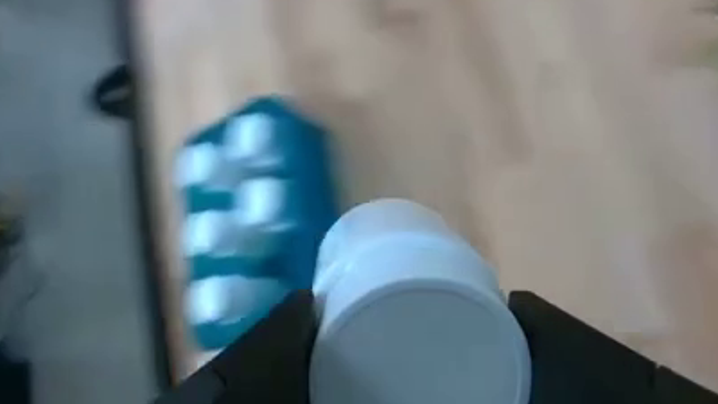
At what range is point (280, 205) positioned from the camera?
1.443ft

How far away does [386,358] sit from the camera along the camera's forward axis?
0.295 feet

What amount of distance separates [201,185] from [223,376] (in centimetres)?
42.0

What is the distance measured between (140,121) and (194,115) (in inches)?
3.58

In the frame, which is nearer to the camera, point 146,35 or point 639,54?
point 639,54

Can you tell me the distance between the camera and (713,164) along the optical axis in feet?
1.058

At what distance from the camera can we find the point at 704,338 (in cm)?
31.0

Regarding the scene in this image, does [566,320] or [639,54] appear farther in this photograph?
[639,54]

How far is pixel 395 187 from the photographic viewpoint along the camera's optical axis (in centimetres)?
44.1

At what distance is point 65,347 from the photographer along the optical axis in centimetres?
217.2

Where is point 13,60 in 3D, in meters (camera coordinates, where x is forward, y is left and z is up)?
(2.781, 1.653, 0.678)

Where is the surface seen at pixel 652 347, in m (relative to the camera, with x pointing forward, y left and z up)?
(0.324, -0.166, -0.082)

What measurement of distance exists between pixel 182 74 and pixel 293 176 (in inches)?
9.62

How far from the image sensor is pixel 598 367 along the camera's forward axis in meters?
0.074

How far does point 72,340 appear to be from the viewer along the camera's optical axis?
7.064 ft

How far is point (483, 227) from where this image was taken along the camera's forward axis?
0.395m

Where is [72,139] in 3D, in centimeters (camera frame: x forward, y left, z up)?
(238.3, 117.3, 25.7)

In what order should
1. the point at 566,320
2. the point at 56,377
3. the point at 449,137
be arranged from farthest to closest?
the point at 56,377, the point at 449,137, the point at 566,320

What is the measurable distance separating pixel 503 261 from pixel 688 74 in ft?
0.510

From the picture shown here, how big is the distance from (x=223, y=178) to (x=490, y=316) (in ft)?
1.305

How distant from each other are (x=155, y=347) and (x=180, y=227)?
0.121 metres

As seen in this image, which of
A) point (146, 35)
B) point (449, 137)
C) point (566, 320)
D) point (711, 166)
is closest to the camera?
point (566, 320)
